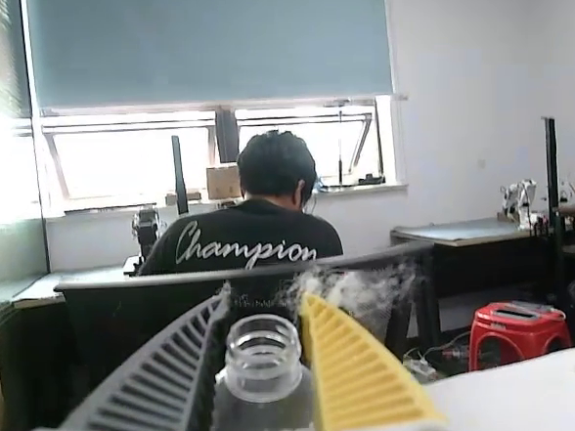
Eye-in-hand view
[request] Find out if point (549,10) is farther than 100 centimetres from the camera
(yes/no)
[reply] Yes
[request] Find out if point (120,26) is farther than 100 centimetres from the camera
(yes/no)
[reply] Yes
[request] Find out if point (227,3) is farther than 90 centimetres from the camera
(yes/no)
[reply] Yes
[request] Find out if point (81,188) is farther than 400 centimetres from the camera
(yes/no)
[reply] No
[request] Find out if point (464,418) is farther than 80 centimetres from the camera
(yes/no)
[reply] No
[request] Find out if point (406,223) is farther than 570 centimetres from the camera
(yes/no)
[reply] No
